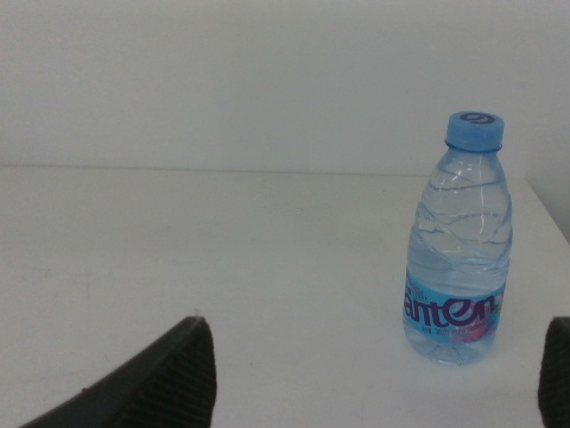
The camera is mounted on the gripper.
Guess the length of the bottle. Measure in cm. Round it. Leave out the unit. 17
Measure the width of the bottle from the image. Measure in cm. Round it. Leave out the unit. 6
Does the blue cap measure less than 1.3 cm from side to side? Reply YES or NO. NO
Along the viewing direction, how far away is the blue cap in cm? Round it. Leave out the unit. 30
